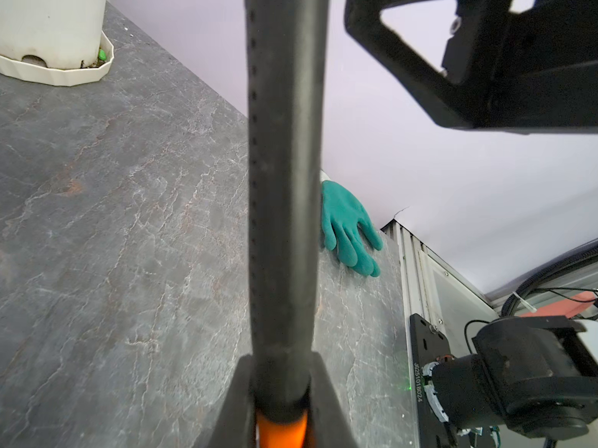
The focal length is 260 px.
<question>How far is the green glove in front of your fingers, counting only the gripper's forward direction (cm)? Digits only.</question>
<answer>30.2</answer>
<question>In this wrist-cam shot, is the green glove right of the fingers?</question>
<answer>Yes</answer>
